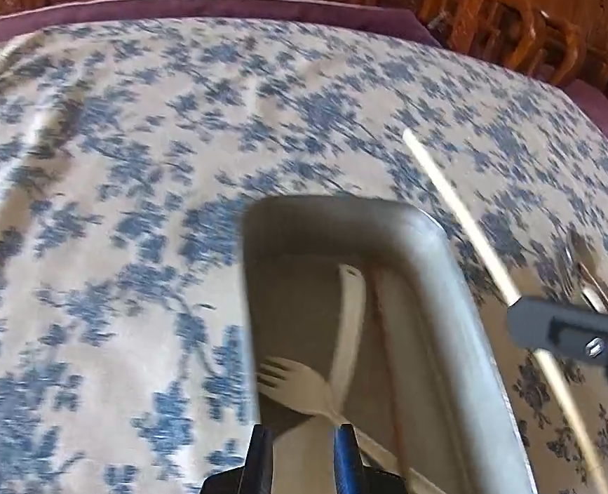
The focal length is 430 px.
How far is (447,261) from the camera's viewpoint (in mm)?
243

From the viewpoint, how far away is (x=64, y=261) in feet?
0.834

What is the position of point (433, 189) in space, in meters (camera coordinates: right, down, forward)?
(0.115, -0.055, 0.374)

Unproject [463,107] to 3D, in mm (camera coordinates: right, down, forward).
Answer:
(202, -187, 515)

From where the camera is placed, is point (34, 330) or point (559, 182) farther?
point (559, 182)

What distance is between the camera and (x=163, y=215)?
295 millimetres

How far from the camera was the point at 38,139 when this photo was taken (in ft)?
1.079

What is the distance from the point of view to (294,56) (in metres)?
0.519

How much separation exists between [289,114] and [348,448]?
0.359 metres

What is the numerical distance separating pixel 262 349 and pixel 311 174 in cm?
16.8

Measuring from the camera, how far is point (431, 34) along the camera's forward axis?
108.2cm

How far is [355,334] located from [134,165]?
22.3 cm

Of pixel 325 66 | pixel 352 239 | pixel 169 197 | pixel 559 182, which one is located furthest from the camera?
pixel 325 66

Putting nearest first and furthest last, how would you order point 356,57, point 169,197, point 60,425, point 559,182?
1. point 60,425
2. point 169,197
3. point 559,182
4. point 356,57

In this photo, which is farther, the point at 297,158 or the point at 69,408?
the point at 297,158

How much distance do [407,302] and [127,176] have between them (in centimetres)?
22.9

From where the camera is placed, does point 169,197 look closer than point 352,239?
No

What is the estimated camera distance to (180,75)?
0.441m

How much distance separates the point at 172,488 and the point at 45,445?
0.238 feet

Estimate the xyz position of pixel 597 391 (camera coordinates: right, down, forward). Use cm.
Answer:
(22.7, 9.9, 26.1)

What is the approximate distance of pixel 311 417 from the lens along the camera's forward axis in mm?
201

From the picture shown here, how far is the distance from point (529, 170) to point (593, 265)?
13.7 centimetres

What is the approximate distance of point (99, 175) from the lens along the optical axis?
1.029 ft
